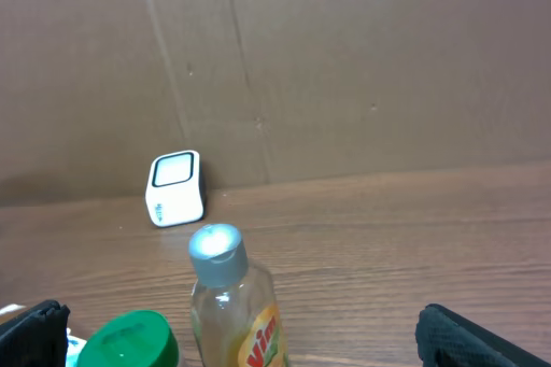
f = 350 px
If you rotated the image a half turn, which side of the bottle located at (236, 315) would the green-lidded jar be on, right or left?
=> Right
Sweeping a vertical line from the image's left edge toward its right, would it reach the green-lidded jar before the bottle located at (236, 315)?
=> Yes
